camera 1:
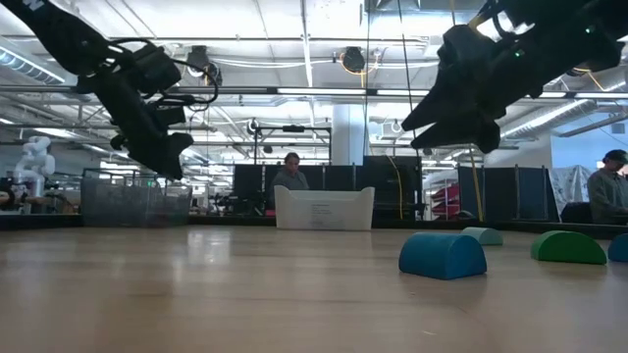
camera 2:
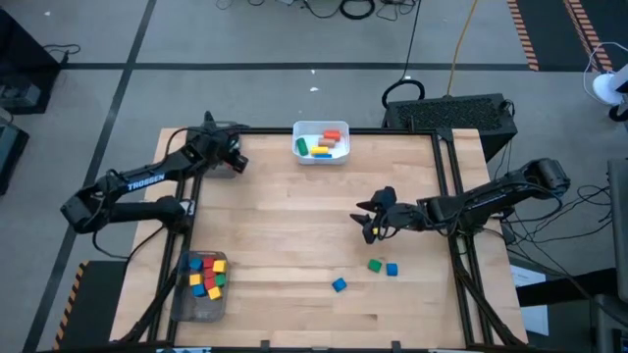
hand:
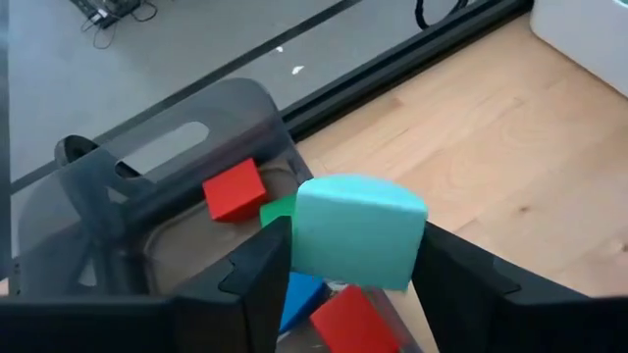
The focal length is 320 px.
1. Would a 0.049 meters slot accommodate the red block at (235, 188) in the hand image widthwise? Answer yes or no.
Yes
